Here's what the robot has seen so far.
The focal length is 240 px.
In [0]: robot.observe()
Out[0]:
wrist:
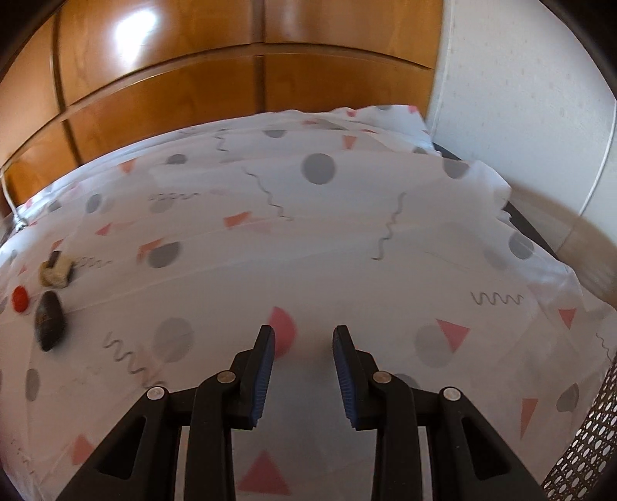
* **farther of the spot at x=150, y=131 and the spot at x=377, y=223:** The spot at x=150, y=131.
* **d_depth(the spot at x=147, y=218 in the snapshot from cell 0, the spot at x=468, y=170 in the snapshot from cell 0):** 3 cm.
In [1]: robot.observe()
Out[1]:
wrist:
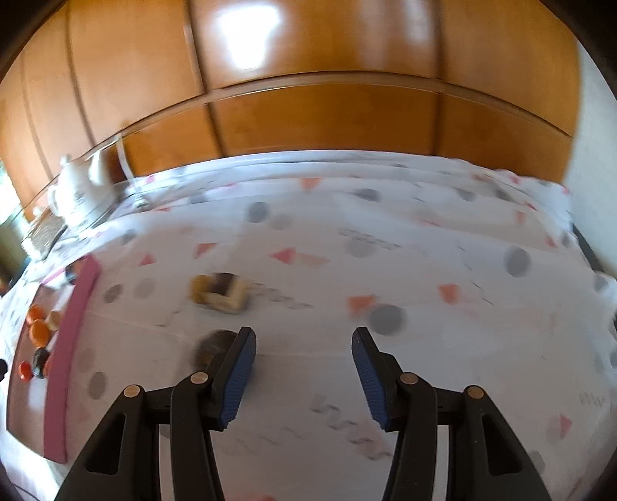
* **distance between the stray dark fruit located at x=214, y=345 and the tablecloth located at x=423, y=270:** 19 cm.
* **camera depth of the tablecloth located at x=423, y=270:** 21 cm.
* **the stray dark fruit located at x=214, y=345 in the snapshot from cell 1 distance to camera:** 15 cm.
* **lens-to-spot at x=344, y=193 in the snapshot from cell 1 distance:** 28 cm.
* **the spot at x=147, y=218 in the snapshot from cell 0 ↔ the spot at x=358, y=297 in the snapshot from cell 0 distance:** 22 cm.
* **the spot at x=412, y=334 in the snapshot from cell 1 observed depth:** 17 cm.
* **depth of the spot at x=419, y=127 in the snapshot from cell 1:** 31 cm.
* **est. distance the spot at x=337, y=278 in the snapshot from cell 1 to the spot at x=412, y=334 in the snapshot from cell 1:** 8 cm.
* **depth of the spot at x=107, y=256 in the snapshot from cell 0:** 17 cm.
